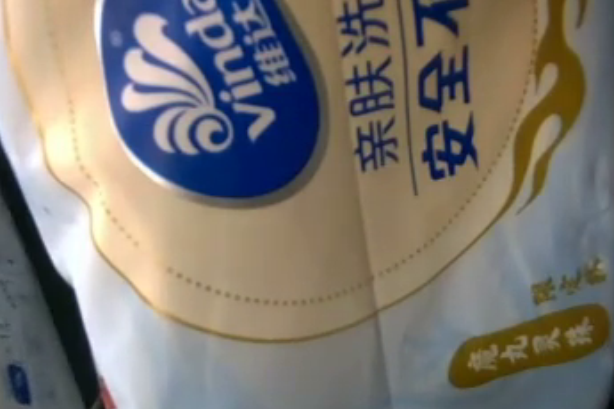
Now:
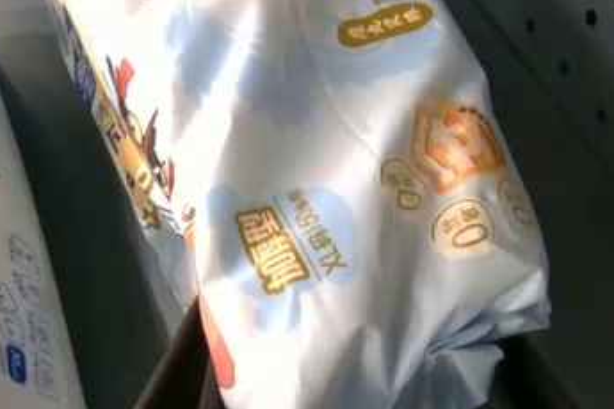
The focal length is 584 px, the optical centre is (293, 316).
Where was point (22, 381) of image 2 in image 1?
[27, 402]
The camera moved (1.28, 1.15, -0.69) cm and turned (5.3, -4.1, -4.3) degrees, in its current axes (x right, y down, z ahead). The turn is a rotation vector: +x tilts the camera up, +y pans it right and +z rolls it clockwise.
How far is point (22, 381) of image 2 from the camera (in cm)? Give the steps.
Match in image 1: (27, 402)
Lens distortion: small
Corrected for the turn = (27, 402) rotated by (-5.3, 4.1, 4.3) degrees = (65, 436)
Disparity in y = 436 - 381 = 55 px
Pixels from centre = 436 - 316 = 120 px
Depth = (focal length * move down - pixels from centre * move ahead) / disparity = (584 * 1.15 - 120 * (-0.69)) / 55 = (671.6 - (-82.8)) / 55 = 754.4 / 55 = 13.7 cm
